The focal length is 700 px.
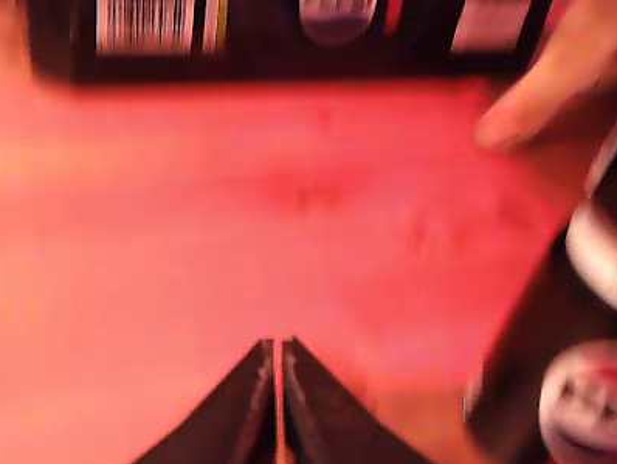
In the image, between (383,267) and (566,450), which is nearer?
(566,450)

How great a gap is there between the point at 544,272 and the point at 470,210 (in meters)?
0.174

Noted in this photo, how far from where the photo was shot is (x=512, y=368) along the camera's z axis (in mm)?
273

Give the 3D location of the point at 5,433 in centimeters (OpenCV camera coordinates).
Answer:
(-10.9, 7.3, 25.0)

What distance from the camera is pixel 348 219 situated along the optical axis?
15.55 inches

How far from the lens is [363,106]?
0.500m

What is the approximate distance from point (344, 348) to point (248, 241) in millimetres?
78

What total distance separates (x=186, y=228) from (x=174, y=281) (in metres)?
0.039

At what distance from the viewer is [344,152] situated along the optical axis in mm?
449

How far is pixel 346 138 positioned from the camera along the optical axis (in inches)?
18.15

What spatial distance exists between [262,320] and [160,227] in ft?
0.253

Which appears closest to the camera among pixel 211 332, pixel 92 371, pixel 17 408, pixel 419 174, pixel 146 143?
pixel 17 408

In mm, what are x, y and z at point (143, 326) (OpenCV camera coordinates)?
(-72, 41, 302)

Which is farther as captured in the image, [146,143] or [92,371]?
[146,143]

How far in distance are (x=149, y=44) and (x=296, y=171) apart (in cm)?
12.2

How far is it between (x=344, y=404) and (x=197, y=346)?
0.673ft

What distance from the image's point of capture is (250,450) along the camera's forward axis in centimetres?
9.6

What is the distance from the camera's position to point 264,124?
17.83 inches

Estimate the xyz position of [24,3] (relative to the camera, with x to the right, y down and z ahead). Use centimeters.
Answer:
(-17.4, -14.0, 41.6)

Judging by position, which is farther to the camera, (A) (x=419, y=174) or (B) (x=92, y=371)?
(A) (x=419, y=174)

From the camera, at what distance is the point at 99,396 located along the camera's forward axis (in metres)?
0.271

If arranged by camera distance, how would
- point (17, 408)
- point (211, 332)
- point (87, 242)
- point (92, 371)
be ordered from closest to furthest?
point (17, 408), point (92, 371), point (211, 332), point (87, 242)

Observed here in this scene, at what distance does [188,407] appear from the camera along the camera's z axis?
0.277 metres
